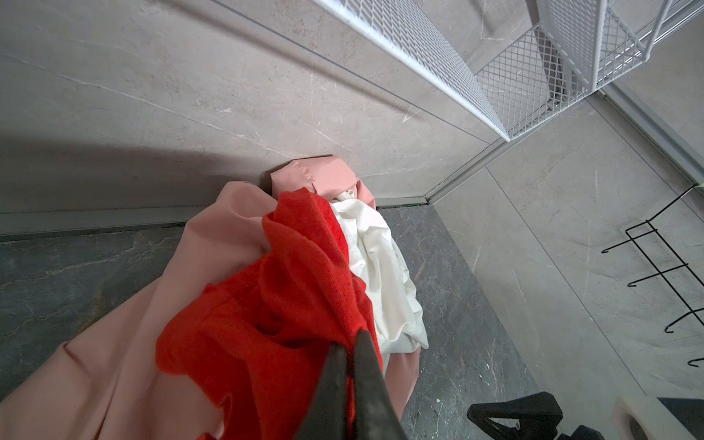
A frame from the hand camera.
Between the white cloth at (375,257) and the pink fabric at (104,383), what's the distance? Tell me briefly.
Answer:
About 246 mm apart.
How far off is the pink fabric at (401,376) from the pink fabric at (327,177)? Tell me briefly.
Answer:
About 262 mm.
